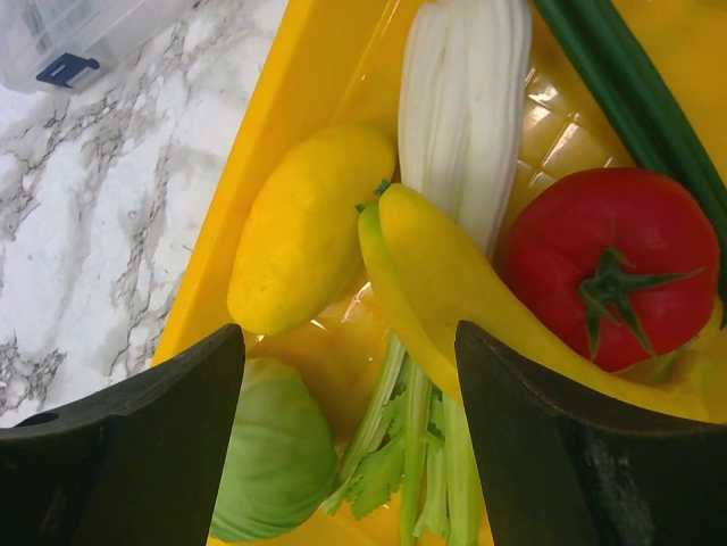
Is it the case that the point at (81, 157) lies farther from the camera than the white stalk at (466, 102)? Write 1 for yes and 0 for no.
1
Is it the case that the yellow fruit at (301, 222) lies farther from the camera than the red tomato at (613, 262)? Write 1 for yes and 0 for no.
1
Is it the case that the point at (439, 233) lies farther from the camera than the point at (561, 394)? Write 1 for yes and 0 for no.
1
